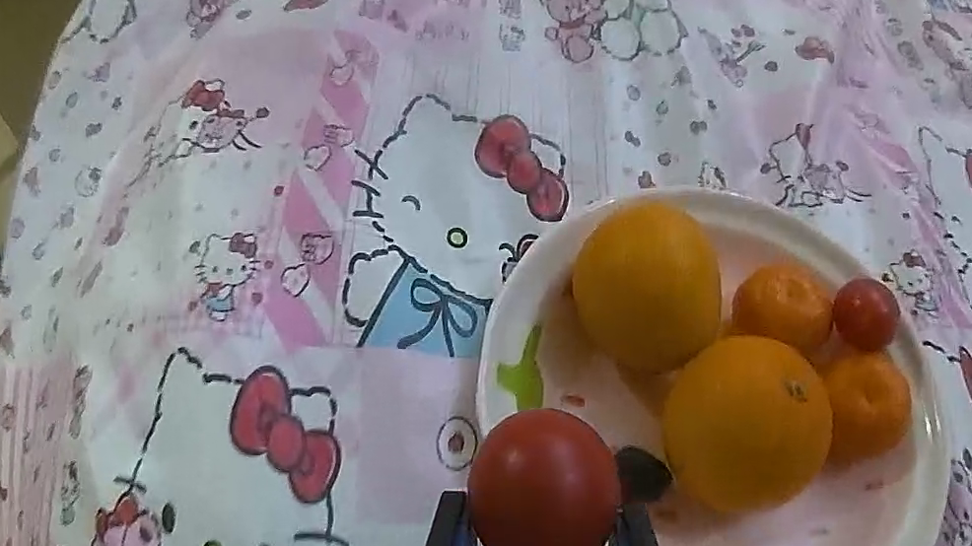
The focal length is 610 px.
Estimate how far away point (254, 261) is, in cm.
21.0
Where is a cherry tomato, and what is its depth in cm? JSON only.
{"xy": [867, 312], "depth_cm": 22.2}
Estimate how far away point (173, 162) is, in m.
0.222
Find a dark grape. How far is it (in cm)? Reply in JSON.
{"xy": [643, 471], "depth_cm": 20.7}
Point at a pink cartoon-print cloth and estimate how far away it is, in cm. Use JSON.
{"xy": [240, 223], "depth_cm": 21.4}
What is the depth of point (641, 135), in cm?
28.5
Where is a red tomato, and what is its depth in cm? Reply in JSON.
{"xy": [542, 495], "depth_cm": 10.3}
